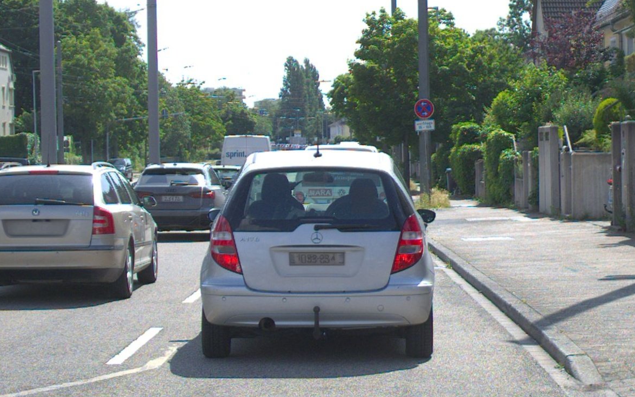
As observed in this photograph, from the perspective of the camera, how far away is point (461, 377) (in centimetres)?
1278

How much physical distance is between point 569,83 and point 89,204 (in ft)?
138

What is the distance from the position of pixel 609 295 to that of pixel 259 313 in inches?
247

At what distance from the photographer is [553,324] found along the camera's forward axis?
15.7 m

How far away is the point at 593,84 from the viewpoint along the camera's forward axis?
61880 mm

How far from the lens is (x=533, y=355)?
14244 mm

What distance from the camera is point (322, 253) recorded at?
13140mm

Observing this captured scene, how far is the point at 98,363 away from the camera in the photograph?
1368cm

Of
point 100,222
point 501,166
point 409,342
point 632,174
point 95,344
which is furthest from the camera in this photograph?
point 501,166

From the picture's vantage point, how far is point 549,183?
158 ft

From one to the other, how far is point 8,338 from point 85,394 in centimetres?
366

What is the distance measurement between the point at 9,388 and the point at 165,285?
31.5 ft

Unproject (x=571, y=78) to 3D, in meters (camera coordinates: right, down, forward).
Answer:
(8.21, -3.86, 59.55)

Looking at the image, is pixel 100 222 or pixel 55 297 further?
pixel 55 297

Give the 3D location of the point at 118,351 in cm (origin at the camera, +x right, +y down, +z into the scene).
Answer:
(-156, 119, 1455)

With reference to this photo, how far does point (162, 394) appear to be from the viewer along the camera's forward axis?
39.1 feet

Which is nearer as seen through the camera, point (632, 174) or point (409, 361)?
point (409, 361)

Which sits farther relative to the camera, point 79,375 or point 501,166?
point 501,166

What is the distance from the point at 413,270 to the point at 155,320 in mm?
4537

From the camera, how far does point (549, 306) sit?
17336 mm

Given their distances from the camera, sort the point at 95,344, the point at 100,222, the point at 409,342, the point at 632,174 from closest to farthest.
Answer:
1. the point at 409,342
2. the point at 95,344
3. the point at 100,222
4. the point at 632,174

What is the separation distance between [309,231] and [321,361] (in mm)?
1146

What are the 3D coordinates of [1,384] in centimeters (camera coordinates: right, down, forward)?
(-210, 123, 1241)
